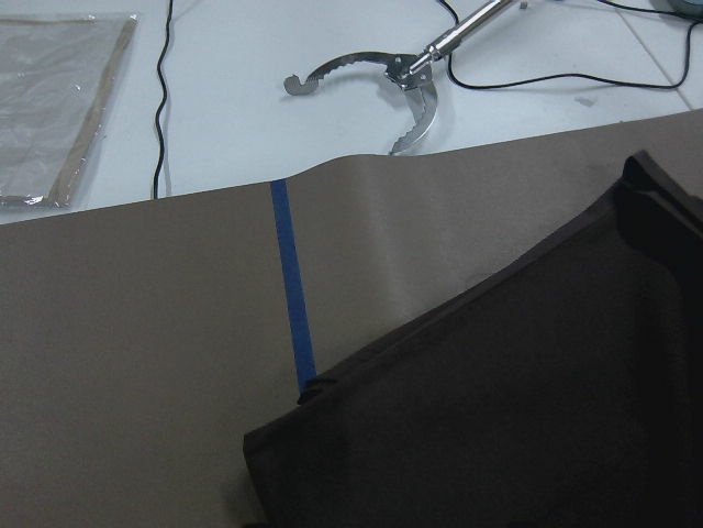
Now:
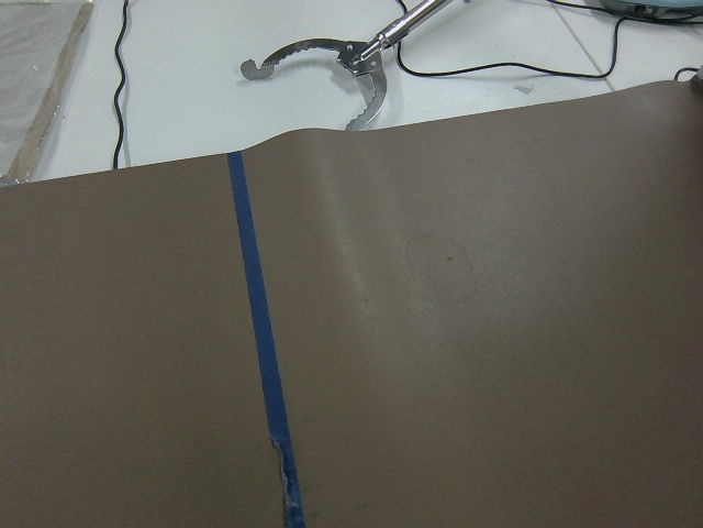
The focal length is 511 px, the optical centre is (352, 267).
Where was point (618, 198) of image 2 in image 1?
out of view
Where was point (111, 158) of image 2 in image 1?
[151, 180]
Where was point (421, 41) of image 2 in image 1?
[474, 51]
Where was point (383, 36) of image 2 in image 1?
[434, 48]
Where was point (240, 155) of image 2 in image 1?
[283, 183]
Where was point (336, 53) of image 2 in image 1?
[384, 66]
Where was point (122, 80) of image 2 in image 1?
[164, 98]
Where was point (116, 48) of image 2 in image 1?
[159, 65]
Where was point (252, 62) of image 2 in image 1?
[295, 77]
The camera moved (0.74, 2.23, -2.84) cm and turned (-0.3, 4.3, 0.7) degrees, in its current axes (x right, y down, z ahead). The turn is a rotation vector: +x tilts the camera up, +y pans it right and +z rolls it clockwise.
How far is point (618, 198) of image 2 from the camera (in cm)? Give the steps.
Match in image 1: out of view, so can't triangulate
Estimated depth: about 34.9 cm
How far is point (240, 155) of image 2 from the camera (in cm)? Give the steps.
Match in image 1: (283, 183)
Lens distortion: small
Without the rotation = (283, 183) rotated by (0.3, -4.3, -0.7) degrees = (242, 180)
Disparity in y = 180 - 155 = 25 px
Pixels from centre = 180 - 267 = -87 px
Depth = (focal length * move down - pixels from centre * move ahead) / disparity = (511 * 2.23 - (-87) * (-2.84)) / 25 = (1139.53 - 247.08) / 25 = 892.45 / 25 = 35.7 cm
